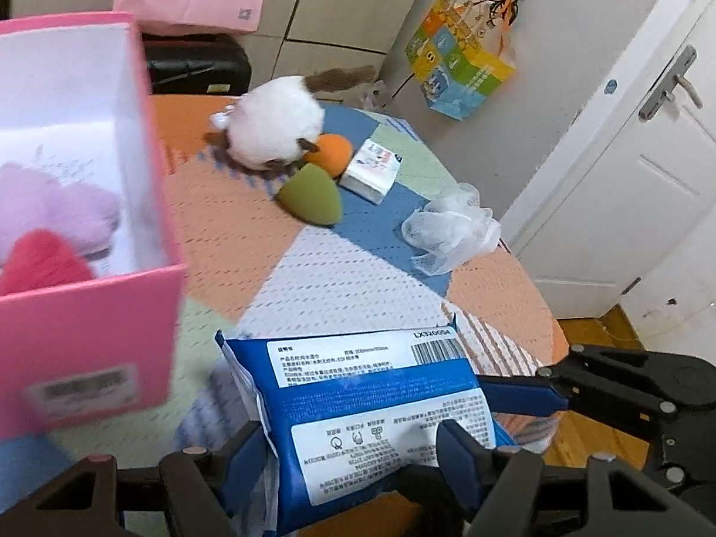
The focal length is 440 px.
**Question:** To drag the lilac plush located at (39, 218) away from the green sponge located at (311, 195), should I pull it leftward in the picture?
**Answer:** Yes

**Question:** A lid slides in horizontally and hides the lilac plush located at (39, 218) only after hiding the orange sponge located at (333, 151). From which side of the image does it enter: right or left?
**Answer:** Right

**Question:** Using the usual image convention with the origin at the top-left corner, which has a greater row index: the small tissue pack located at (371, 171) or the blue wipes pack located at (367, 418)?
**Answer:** The blue wipes pack

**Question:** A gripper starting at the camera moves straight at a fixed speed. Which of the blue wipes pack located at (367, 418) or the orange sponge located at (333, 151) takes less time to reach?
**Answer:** The blue wipes pack

